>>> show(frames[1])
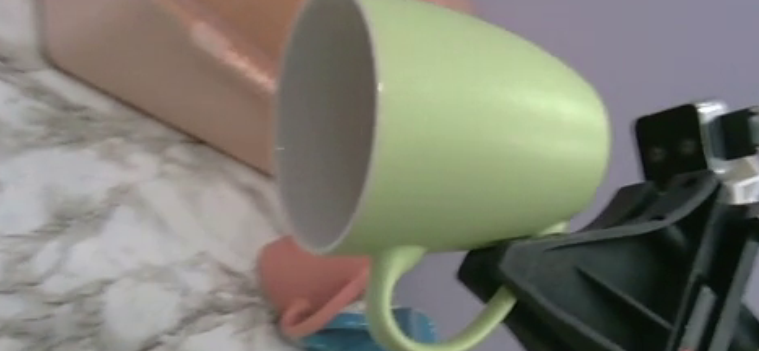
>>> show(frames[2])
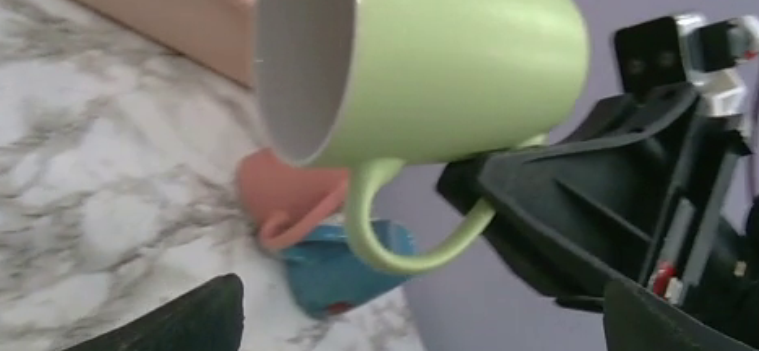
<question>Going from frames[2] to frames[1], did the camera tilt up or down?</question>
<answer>Up</answer>
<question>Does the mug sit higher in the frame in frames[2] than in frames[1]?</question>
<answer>Yes</answer>
